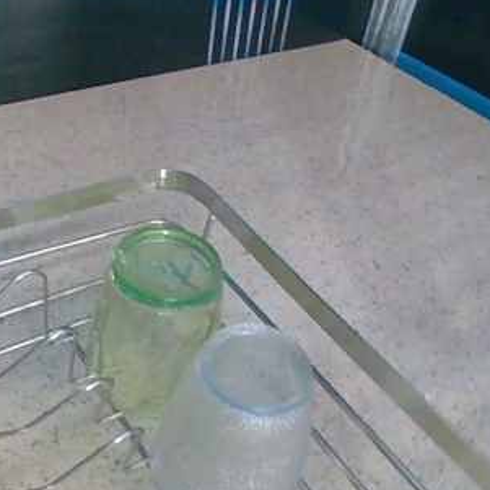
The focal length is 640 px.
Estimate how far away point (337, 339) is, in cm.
28.8
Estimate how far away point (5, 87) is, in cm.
60.2
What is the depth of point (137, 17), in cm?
64.3
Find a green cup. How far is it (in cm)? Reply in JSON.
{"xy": [155, 315], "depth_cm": 29.5}
